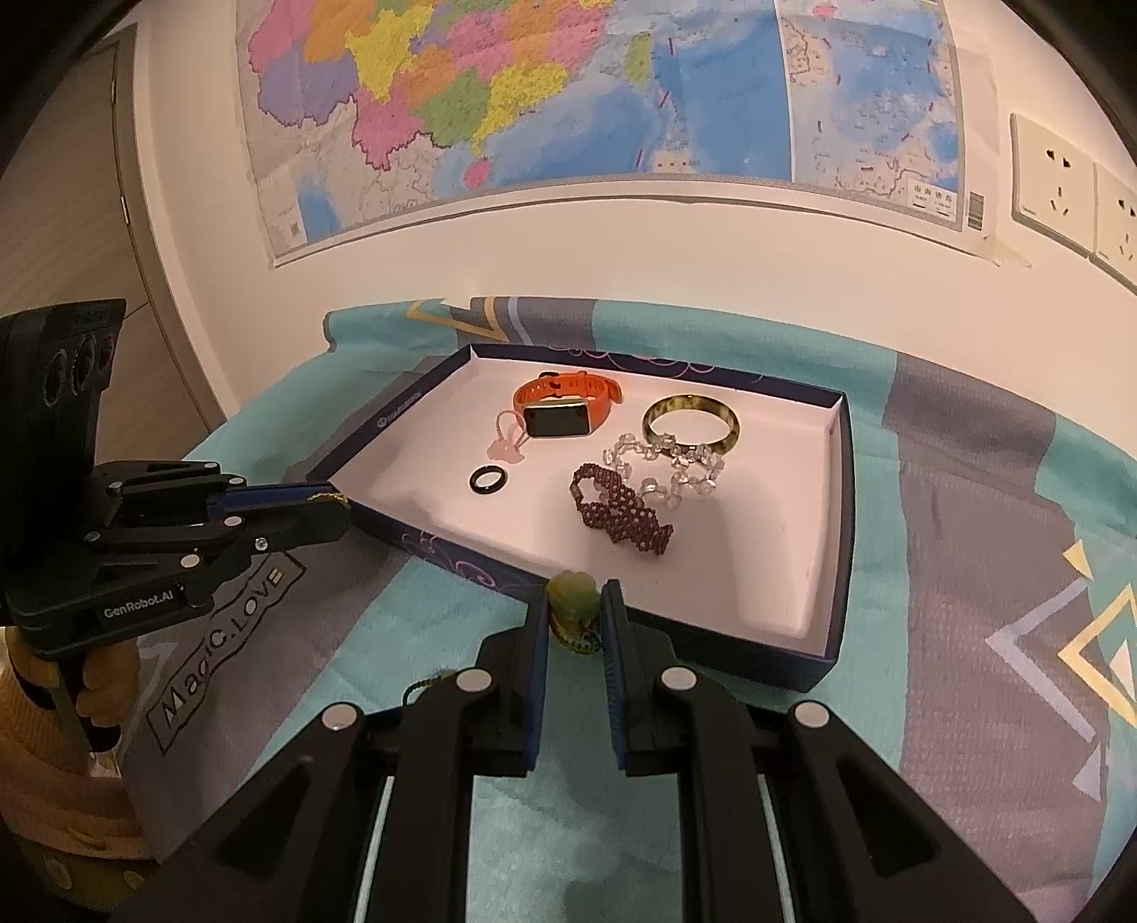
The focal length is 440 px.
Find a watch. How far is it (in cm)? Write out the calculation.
Position in the image: (558, 402)
Endpoints: (514, 405), (611, 403)
Size in pixels = √((611 − 514)² + (405 − 403)²) = 97 px
Actual size ≈ 6.3 cm
Depth = focal length × actual size / size in pixels = 440 × 6.3 / 97 = 28.6 cm
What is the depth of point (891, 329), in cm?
24.6
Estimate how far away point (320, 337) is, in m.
0.61
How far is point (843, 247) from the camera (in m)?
0.23
